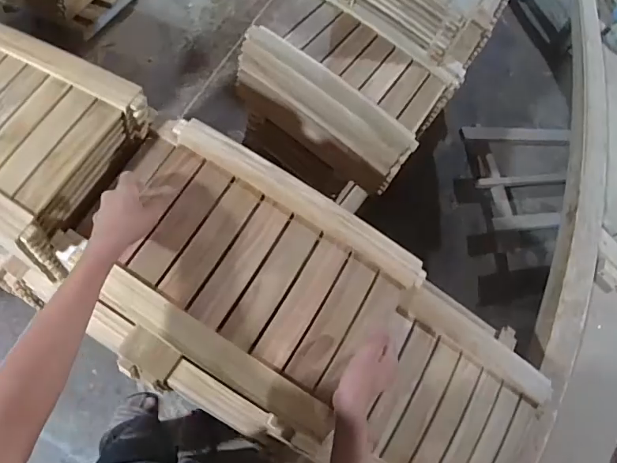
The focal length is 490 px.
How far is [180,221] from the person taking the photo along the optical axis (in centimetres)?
66.1

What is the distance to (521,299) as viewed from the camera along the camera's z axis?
1.80m

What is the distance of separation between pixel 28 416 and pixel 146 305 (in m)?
0.27

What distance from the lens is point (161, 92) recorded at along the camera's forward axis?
68.32 inches

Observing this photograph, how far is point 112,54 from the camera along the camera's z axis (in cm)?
173.8

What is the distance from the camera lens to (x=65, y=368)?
15.78 inches

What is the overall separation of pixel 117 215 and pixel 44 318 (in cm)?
16.2

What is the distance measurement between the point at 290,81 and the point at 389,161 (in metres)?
0.27

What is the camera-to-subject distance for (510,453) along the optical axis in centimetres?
71.5

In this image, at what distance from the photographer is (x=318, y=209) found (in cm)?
71.0

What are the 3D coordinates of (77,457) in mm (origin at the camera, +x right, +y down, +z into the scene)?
(-646, 693, 1223)

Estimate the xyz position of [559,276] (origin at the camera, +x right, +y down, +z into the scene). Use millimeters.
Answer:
(560, 90, 950)

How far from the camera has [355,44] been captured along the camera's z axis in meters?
1.06

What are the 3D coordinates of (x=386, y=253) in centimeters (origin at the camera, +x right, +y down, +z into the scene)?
(11.6, 3.1, 70.5)

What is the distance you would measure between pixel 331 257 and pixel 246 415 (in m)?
0.30

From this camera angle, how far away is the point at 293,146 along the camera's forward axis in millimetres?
1183
